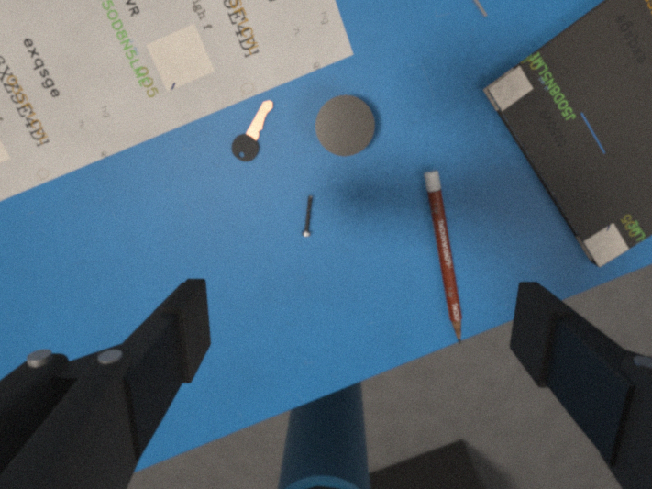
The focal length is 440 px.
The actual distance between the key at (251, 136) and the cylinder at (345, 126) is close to 7 centimetres.
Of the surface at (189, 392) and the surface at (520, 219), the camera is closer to the surface at (520, 219).
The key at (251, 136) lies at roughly 32 centimetres from the camera.
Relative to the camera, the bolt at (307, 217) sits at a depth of 33 centimetres.
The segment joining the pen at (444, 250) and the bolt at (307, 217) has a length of 11 centimetres.
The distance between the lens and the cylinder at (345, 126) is 29 centimetres.
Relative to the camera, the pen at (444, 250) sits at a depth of 33 centimetres.
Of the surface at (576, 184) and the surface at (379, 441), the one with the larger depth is the surface at (379, 441).
